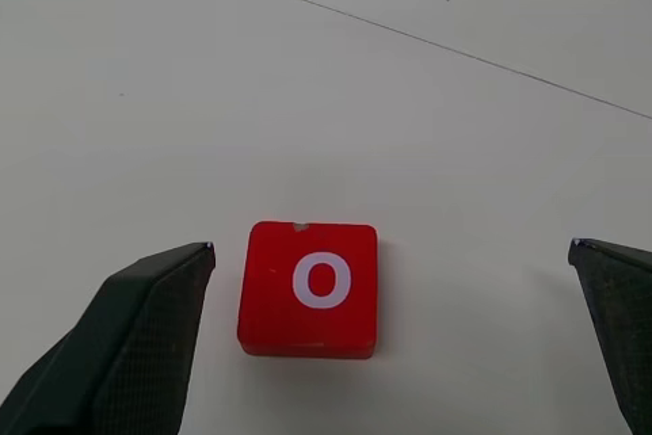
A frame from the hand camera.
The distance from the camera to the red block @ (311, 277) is 12.0 centimeters.
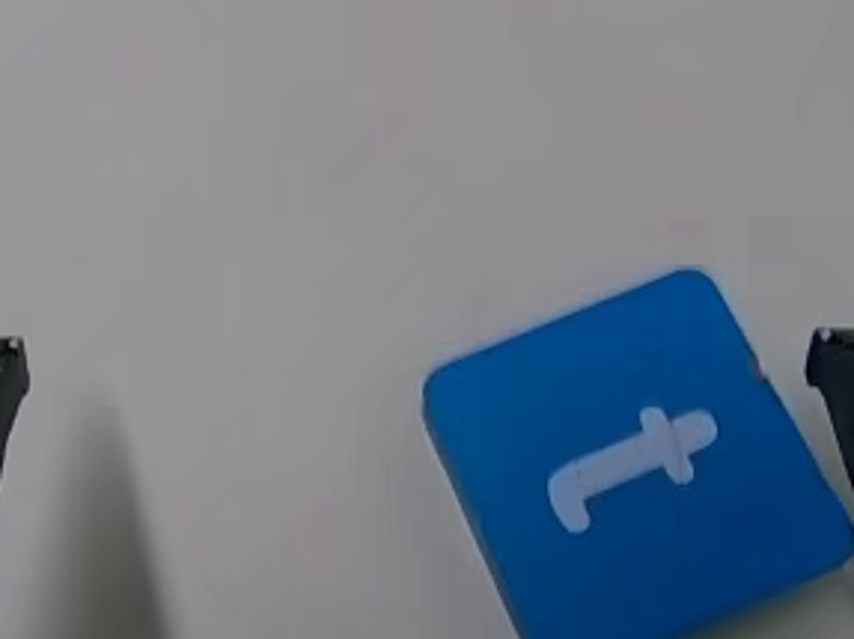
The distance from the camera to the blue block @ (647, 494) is 10.7 centimeters.
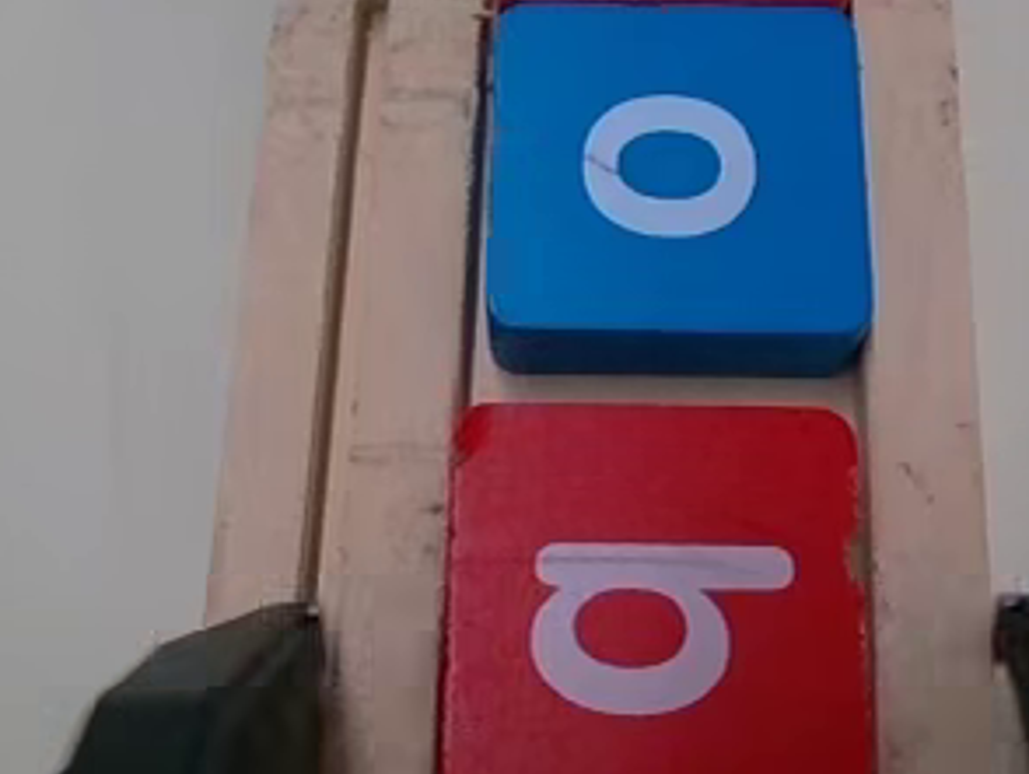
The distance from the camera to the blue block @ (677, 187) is 10.6 centimeters.
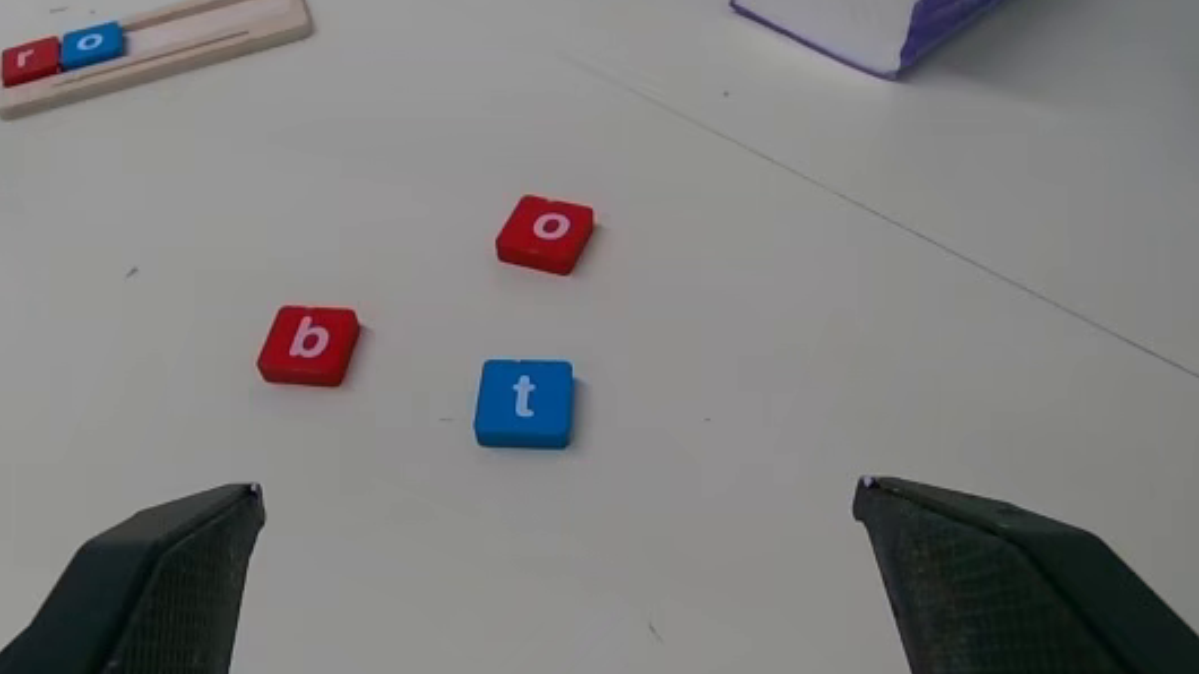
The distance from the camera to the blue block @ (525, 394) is 28.0 centimeters.
